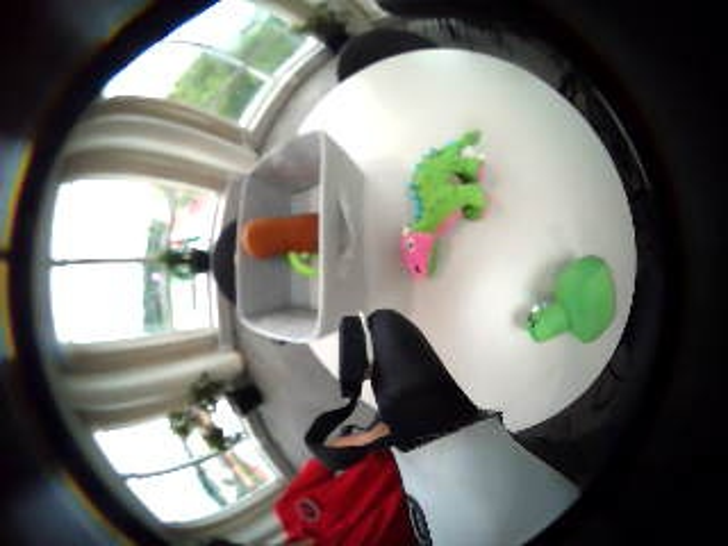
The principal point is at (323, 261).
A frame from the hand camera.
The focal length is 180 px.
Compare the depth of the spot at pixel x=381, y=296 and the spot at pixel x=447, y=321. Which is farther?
spot at pixel x=381, y=296
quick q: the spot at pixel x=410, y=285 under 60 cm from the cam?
yes
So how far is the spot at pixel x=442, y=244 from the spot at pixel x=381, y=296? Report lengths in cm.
15.3
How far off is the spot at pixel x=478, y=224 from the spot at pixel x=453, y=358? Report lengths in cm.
24.0
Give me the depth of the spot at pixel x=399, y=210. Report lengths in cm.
32.7
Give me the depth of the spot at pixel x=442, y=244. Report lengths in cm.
27.6
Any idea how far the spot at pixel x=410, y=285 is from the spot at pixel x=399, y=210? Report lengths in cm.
14.8
